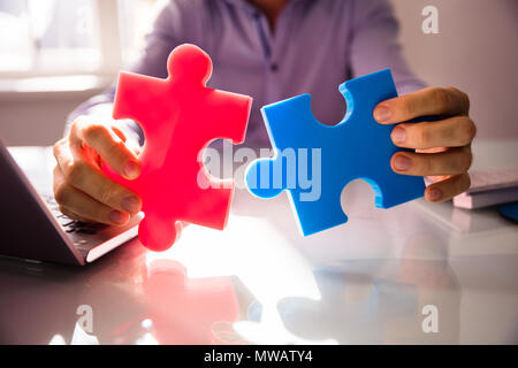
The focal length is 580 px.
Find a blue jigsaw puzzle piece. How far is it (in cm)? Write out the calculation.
Position in the image: (332, 154)
Endpoints: (249, 189), (391, 129)
Size in pixels = sqrt((391 - 249)^2 + (189 - 129)^2) = 154 px
True size: about 11.3 cm
Distance from the camera = focal length * true size / size in pixels = 580 * 11.3 / 154 = 42.6 cm
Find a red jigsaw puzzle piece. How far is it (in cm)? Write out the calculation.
Position in the image: (180, 144)
Endpoints: (168, 247), (184, 45)
Size in pixels = sqrt((184 - 168)^2 + (247 - 45)^2) = 203 px
True size: about 14.6 cm
Distance from the camera = focal length * true size / size in pixels = 580 * 14.6 / 203 = 41.7 cm
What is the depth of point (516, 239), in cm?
45.4
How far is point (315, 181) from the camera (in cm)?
42.3
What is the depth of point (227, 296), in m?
0.385
